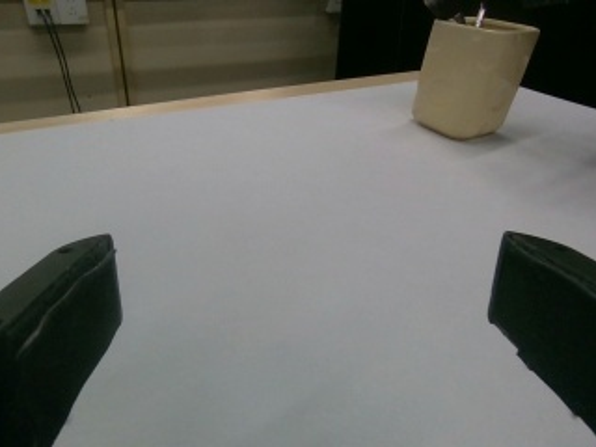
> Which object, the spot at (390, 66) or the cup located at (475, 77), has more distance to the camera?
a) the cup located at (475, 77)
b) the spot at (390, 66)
b
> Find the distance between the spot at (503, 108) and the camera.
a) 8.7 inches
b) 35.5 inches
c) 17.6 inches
c
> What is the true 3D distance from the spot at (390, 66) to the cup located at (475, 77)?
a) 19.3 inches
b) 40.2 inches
b
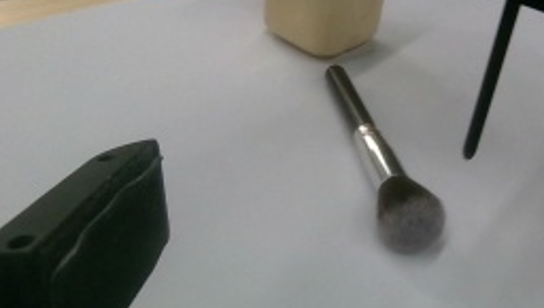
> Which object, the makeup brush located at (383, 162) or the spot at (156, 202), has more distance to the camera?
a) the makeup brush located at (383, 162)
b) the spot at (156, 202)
a
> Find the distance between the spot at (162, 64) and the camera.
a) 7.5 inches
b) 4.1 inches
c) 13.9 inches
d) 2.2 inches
c
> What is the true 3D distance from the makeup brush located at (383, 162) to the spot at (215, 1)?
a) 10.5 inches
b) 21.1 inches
a
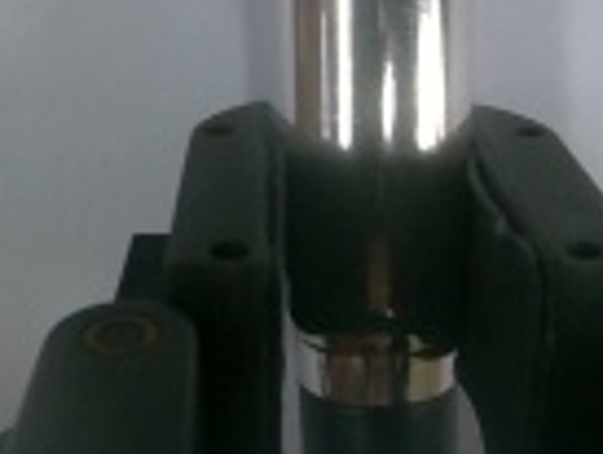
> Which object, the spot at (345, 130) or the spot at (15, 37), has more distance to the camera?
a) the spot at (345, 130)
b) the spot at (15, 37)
b
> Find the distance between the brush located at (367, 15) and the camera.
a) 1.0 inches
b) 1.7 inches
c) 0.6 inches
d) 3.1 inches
d
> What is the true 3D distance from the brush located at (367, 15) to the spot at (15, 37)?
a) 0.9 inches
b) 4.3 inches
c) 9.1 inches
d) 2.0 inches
d
